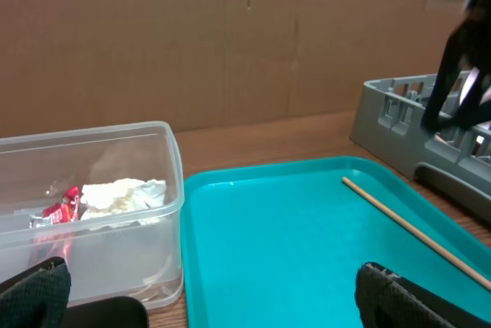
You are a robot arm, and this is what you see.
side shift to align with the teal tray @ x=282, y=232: 7.9cm right
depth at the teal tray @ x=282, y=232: 35.2cm
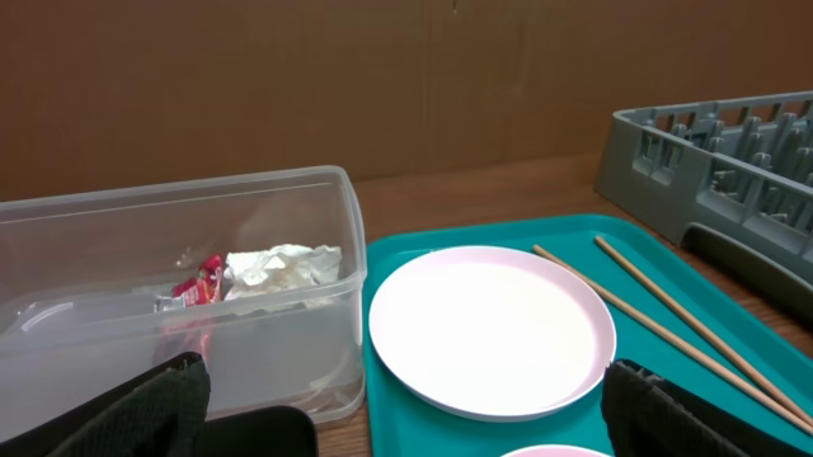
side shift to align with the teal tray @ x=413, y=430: 0.4cm right
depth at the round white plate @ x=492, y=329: 33.5cm
